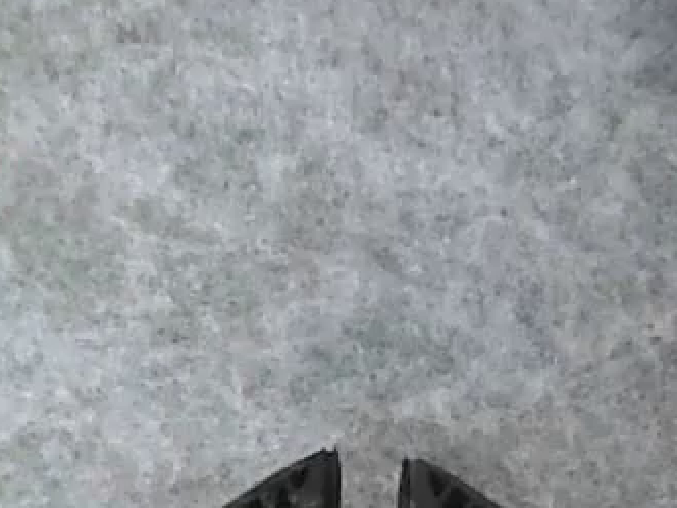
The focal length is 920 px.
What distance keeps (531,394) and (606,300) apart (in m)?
0.019

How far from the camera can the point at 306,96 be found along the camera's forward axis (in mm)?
147

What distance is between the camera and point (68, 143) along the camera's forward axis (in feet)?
0.478

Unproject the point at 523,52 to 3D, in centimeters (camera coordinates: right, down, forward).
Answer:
(2.9, -3.2, 14.8)

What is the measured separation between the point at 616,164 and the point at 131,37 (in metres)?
0.078

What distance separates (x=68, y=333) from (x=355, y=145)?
0.051 m

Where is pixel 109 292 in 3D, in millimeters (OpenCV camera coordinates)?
(-34, 6, 141)

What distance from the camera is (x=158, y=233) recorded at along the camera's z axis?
143 millimetres

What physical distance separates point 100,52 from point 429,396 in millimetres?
72

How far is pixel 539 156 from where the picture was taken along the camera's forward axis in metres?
0.144

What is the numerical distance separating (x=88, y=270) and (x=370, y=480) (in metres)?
0.052

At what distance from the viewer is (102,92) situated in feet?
0.483

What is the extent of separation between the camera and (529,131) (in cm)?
14.5

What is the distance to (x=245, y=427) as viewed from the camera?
137 millimetres

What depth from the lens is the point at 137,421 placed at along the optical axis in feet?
0.453

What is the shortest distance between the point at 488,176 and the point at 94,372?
66 mm

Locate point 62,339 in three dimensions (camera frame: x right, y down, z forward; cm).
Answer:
(-4.0, 1.3, 14.0)

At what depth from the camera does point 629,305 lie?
0.140 metres
